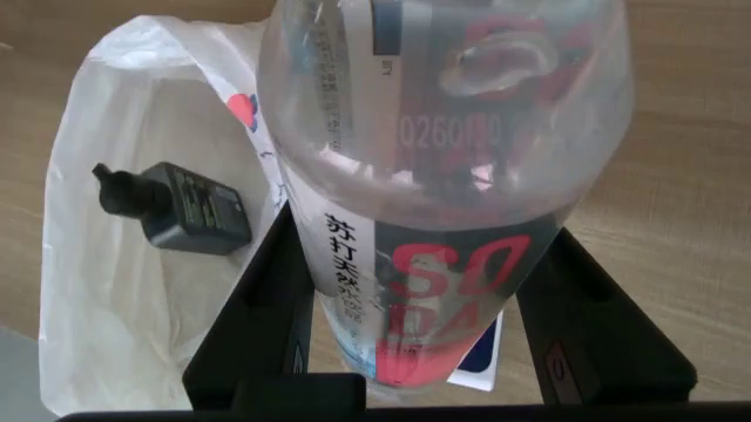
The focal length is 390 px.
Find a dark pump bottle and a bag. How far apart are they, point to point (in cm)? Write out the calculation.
Dark pump bottle: pixel (189, 210), depth ≈ 29.4 cm
Bag: pixel (134, 297), depth ≈ 34.8 cm
Gap in the image plane ≈ 11.1 cm
Depth gap = 34.8 - 29.4 = 5.4 cm
Distance = √(gap in the image plane² + depth gap²) = √(11.1² + 5.4²) = 12.3 cm
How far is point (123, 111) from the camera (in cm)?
34.1
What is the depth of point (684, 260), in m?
0.287
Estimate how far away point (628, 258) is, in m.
0.296
